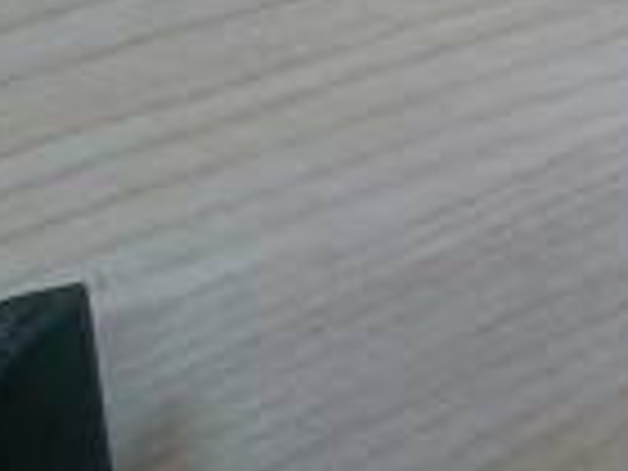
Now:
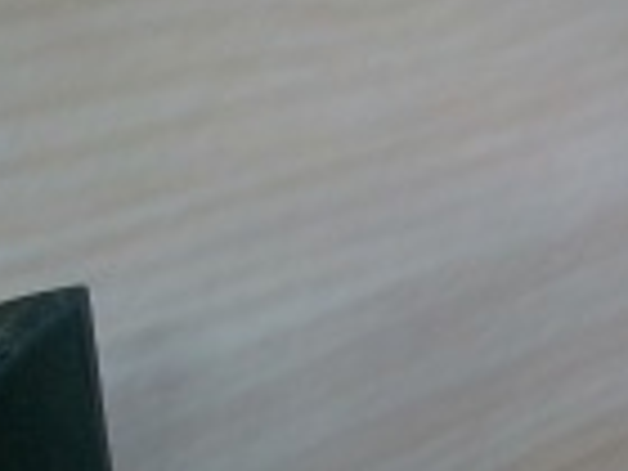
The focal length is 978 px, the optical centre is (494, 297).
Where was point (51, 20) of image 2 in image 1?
out of view
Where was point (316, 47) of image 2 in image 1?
out of view
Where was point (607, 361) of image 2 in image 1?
out of view
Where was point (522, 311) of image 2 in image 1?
out of view
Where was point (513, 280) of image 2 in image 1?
out of view
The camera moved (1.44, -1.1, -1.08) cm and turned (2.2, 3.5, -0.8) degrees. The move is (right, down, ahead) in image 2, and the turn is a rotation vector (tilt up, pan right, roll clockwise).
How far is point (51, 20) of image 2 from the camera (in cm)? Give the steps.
Same point in image 1: out of view, so can't triangulate
Depth: about 14.0 cm
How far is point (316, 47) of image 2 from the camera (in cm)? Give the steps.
Same point in image 1: out of view, so can't triangulate
Depth: about 14.1 cm
